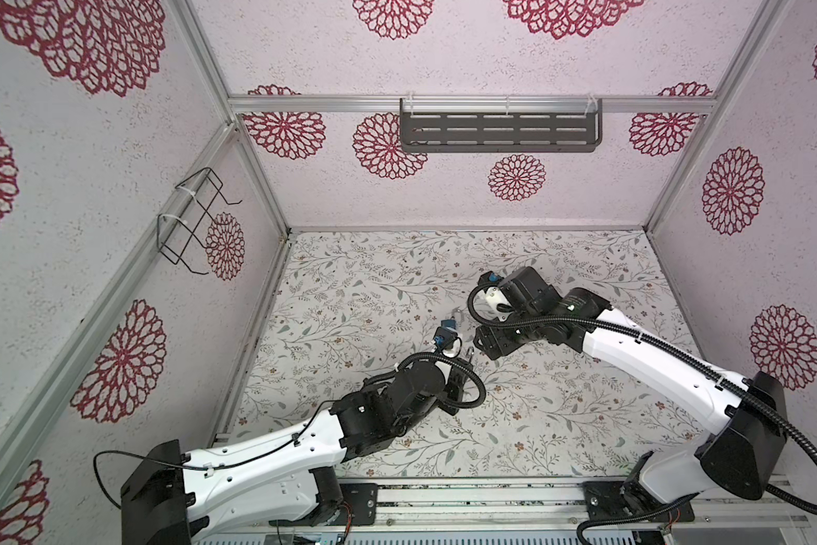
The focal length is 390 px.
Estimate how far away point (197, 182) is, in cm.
81.4
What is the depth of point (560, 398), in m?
0.896
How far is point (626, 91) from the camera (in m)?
0.948
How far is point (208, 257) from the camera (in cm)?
90.3
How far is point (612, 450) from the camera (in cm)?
81.9
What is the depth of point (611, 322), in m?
0.522
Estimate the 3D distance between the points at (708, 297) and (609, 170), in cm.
43.3
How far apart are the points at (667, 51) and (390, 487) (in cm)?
111.8
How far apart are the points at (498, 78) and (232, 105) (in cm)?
64.4
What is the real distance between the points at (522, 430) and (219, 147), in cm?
93.7
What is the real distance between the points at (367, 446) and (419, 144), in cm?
77.5
